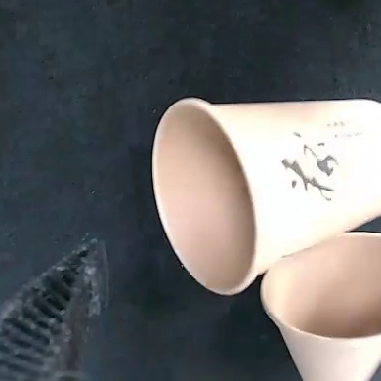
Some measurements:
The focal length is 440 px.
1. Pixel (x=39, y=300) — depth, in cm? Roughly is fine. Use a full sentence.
Pixel (x=39, y=300) is at a depth of 10 centimeters.
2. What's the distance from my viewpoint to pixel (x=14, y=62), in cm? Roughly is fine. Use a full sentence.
From the lens, pixel (x=14, y=62) is about 17 centimeters away.
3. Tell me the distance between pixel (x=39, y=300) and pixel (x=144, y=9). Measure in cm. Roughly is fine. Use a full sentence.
The straight-line distance between pixel (x=39, y=300) and pixel (x=144, y=9) is 13 centimeters.
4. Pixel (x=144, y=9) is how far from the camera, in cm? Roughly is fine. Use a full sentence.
Looking through the camera, pixel (x=144, y=9) is about 19 centimeters away.
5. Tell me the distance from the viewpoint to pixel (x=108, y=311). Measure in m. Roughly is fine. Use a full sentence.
From the viewpoint of this photo, pixel (x=108, y=311) is 0.20 meters away.
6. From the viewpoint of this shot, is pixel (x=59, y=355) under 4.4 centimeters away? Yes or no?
no
